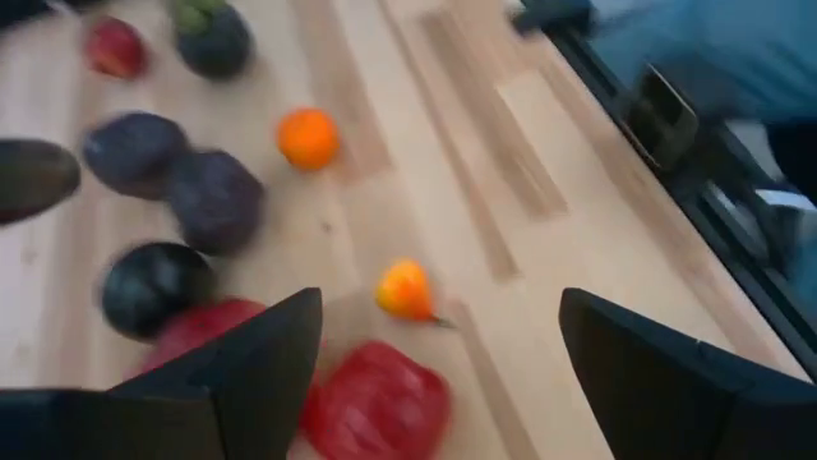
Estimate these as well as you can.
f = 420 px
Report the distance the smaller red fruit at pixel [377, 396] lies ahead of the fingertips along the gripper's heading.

36 mm

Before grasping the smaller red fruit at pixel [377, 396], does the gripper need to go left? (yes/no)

yes

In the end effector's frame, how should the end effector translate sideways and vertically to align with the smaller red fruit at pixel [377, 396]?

left 24 mm; down 61 mm

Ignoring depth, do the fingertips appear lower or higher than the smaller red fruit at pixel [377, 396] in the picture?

higher

